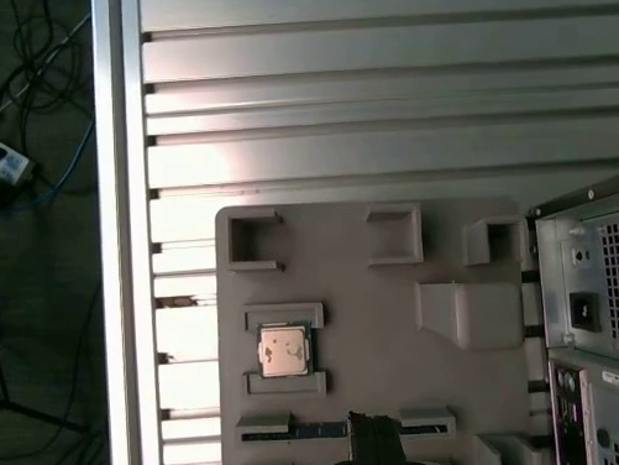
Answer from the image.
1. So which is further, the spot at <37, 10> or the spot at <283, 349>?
the spot at <37, 10>
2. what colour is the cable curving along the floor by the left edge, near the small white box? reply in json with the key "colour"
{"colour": "blue"}
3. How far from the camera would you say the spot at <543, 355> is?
around 34.1 centimeters
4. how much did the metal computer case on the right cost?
can't tell from the photo
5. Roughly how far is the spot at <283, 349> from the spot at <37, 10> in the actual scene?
around 131.3 centimeters
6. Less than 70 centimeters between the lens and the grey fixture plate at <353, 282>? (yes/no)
yes
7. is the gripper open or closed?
can't tell, its jaws aren't clearly visible
